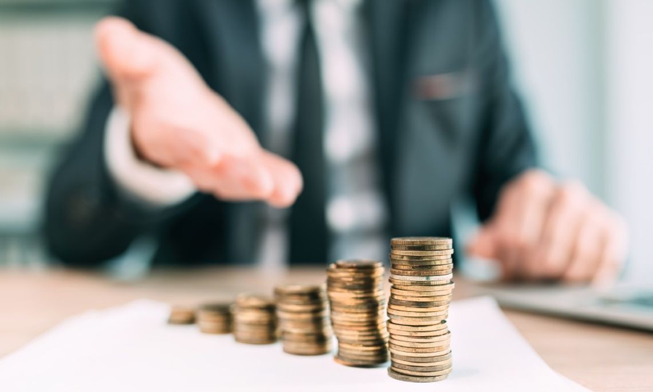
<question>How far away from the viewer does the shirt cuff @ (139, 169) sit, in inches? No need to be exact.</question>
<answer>20 inches</answer>
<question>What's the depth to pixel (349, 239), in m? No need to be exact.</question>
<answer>0.73 metres</answer>
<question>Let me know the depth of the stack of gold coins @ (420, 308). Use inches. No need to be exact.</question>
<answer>11 inches</answer>
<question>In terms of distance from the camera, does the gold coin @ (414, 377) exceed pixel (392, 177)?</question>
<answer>no</answer>
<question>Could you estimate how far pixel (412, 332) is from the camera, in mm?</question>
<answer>289 millimetres</answer>
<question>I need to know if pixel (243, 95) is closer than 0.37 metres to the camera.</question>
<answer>no</answer>
